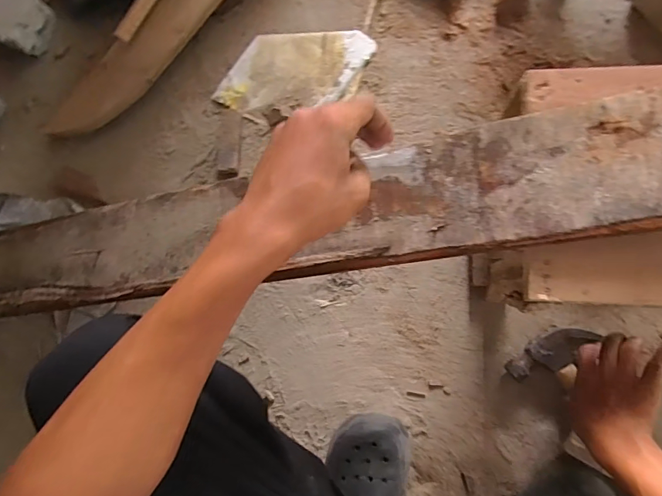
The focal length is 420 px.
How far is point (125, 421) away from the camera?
0.763 feet

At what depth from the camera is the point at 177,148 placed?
710mm

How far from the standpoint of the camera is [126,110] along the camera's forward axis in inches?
28.99

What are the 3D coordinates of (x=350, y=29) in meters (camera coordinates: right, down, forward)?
(0.032, -0.343, 0.701)

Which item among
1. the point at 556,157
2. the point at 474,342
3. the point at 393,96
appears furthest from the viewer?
the point at 393,96

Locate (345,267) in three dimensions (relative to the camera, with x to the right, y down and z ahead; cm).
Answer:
(1.5, 2.1, 43.3)

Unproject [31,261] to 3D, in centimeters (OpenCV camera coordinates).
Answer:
(-39.7, 2.0, 55.9)

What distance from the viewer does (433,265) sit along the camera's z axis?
0.63 metres

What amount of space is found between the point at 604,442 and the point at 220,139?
0.66m

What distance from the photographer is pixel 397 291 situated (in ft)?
2.07

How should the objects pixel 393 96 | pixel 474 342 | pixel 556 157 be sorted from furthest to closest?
1. pixel 393 96
2. pixel 474 342
3. pixel 556 157

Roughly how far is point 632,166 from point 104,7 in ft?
2.77

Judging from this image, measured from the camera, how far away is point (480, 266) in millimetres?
582

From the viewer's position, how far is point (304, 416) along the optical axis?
2.038 feet

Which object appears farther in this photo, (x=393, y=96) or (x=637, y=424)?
(x=393, y=96)

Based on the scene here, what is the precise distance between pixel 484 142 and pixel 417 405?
383 mm

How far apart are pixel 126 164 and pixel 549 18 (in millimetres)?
699

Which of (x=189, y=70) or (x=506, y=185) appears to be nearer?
(x=506, y=185)

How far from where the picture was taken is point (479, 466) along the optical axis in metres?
0.58

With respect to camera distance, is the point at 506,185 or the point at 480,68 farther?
the point at 480,68

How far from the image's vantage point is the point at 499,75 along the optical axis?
65.2cm

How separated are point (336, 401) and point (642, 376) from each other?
1.256ft

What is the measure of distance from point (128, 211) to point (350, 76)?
1.288ft
